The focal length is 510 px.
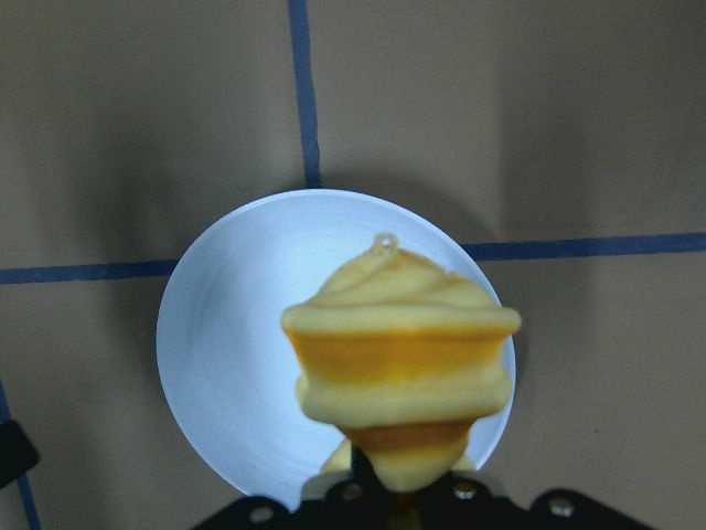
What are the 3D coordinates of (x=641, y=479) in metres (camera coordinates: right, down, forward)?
(0.168, 0.126, 0.300)

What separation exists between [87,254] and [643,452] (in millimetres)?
352

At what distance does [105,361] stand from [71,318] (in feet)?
0.116

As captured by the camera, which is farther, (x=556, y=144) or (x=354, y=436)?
(x=556, y=144)

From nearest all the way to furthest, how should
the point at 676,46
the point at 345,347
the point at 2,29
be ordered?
the point at 345,347 → the point at 676,46 → the point at 2,29

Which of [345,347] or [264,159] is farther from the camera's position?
[264,159]

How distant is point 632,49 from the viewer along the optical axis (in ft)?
0.809

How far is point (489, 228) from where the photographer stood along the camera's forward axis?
10.92 inches

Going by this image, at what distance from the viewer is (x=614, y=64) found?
9.81 inches

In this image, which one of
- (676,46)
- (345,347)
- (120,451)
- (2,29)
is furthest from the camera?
(120,451)

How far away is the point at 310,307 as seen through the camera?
116 millimetres

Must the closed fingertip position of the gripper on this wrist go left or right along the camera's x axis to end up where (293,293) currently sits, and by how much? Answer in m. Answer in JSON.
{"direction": "left", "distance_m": 0.048}

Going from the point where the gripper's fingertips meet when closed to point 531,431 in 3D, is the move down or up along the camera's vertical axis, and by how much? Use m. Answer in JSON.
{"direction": "down", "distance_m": 0.040}

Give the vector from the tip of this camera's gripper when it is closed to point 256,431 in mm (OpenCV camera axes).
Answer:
(-73, 46, 160)

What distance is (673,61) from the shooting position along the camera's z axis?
245 mm

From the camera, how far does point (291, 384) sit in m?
0.317

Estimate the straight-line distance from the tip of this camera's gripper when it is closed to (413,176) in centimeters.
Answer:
15.9

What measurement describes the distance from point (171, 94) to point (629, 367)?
0.296 meters

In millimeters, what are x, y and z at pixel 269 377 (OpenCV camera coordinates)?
(-53, 69, 318)

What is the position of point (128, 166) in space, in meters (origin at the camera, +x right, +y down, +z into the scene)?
(-0.132, -0.058, 0.299)

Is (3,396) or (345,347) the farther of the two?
(3,396)

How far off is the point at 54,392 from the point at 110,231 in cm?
12.6

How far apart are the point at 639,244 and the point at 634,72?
0.283 ft

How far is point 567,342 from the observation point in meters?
0.286

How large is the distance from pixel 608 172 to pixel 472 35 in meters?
0.098

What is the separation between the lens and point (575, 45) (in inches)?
9.83

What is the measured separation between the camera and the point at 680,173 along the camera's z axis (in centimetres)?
25.7
